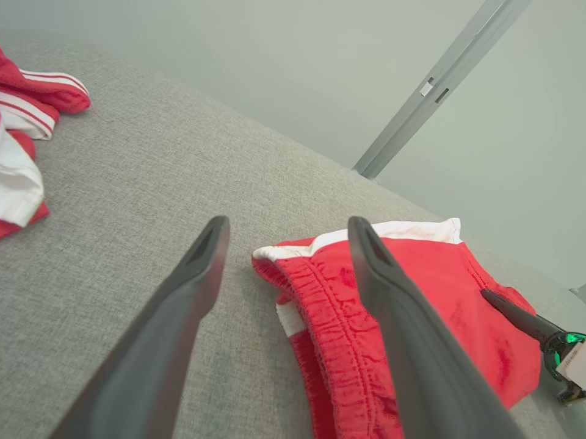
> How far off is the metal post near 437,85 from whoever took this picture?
Around 24.8 in
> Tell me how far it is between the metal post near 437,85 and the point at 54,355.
Around 29.1 in
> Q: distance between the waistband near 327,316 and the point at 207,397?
Around 2.7 in
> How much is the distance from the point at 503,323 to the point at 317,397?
Around 9.1 in
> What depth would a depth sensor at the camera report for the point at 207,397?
Around 5.4 in
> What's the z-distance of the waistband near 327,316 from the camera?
Around 6.0 in
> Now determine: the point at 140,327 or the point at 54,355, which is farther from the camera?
The point at 54,355
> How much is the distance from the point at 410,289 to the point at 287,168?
Around 9.7 in
